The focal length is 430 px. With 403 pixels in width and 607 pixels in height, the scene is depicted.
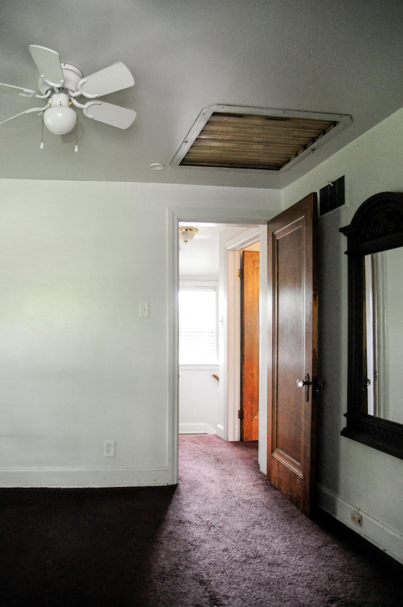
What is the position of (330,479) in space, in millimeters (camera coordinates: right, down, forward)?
(841, 1149, 2824)

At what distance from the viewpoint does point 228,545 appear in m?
2.42

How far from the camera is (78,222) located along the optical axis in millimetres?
3412

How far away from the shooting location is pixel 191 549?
239cm

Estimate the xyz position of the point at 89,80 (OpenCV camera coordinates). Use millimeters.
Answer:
(-429, -855, 1662)

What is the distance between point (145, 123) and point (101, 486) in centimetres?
260

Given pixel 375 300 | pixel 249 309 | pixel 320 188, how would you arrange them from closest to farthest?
1. pixel 375 300
2. pixel 320 188
3. pixel 249 309

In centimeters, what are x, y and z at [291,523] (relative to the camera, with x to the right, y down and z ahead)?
(56, 136, 268)

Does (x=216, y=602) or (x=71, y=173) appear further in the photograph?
(x=71, y=173)

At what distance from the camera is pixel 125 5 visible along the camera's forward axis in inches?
57.9

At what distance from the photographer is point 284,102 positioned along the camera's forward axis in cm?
214

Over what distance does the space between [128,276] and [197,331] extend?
395cm

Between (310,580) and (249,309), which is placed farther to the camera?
(249,309)

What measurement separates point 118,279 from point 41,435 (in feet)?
4.35

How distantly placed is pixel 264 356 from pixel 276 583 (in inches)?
73.3

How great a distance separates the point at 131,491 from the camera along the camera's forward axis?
3.23 meters

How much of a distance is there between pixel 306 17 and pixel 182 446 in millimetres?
3837

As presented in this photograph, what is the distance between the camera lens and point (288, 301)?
10.3 ft

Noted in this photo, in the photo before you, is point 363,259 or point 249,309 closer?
point 363,259

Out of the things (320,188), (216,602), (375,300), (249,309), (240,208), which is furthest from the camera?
(249,309)

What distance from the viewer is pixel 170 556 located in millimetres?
2301

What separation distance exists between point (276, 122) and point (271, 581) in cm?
234

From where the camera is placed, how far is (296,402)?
2939mm
